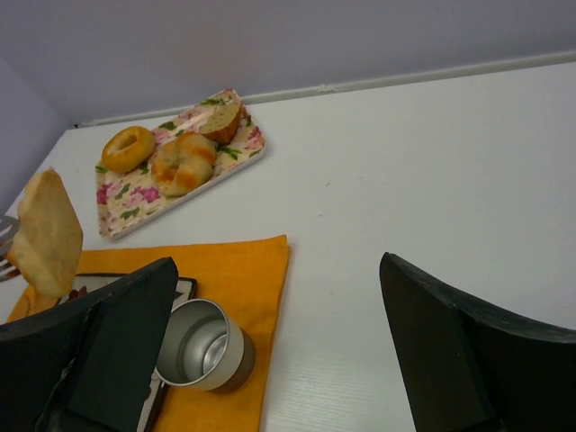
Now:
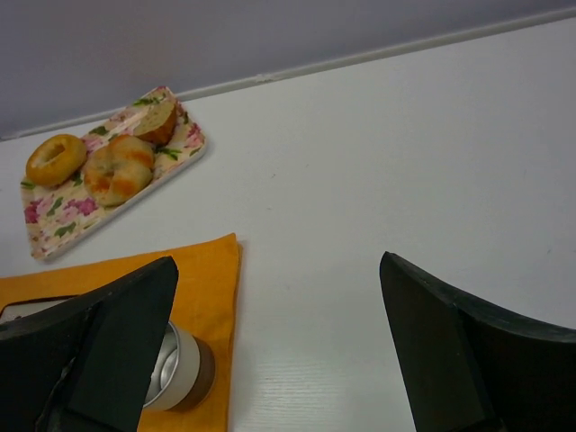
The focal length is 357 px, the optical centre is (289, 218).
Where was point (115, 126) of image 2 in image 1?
[183, 122]
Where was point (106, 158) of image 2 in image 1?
[173, 152]
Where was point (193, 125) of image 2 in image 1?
[255, 128]
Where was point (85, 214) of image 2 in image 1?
[149, 201]
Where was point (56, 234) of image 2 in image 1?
[121, 216]
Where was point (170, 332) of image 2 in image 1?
[216, 320]
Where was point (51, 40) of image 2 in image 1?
[137, 40]
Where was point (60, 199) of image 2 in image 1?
[128, 185]
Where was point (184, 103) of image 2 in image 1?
[248, 107]
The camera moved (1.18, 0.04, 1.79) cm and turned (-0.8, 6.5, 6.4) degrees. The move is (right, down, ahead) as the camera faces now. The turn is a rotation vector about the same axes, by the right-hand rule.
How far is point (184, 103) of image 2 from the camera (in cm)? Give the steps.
In image 1: (248, 107)
Lens distortion: small
Without the rotation = (248, 107) rotated by (0.8, -6.5, -6.4) degrees = (193, 107)
Disparity in x = 193 − 184 = 9 px, too small to triangulate
Depth ≈ 60.2 cm
